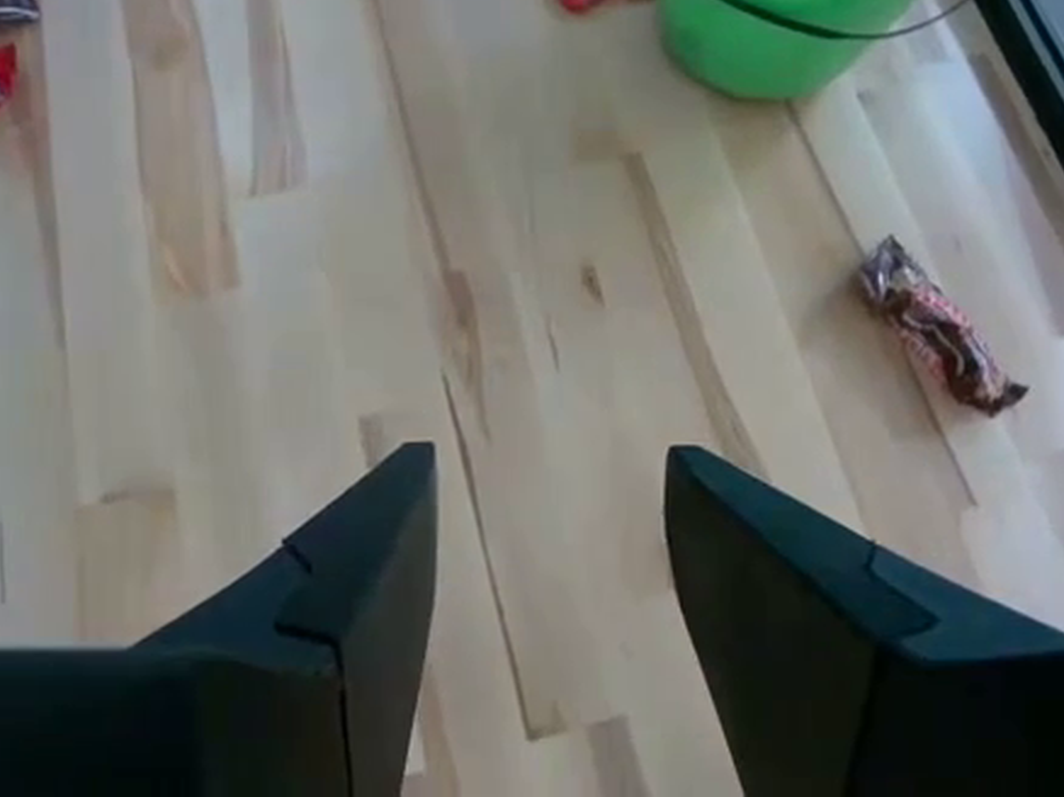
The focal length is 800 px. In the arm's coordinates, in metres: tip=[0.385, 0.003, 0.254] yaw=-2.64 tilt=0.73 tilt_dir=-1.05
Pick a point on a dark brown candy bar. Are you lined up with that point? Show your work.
Dark brown candy bar: pixel (929, 321)
Spot straight below the gripper: (529, 606)
Gap right in the picture ≈ 0.192 m
Gap up in the picture ≈ 0.129 m
Picture right, in the arm's axes = (cos(yaw), sin(yaw)) = (cos(-2.64), sin(-2.64)) = (-0.877, -0.481)
Picture up, in the arm's axes = (-sin(yaw), cos(yaw)) = (0.481, -0.877)
Move = gap right * picture right + gap up * picture up = 0.192 * (-0.877, -0.481) + 0.129 * (0.481, -0.877) = (-0.106, -0.205) m
Target = tip + move = (0.385, 0.003) + (-0.106, -0.205) = (0.279, -0.202) m
Distance to move = sqrt((-0.106)^2 + (-0.205)^2) = 0.231 m
Lined up (within 0.02 m)? 0.231 >= 0.02, so no
